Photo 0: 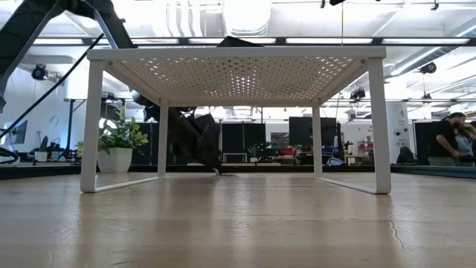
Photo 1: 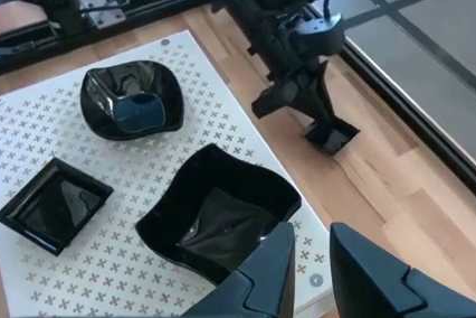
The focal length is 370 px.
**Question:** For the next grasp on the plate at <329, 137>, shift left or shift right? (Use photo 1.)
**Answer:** right

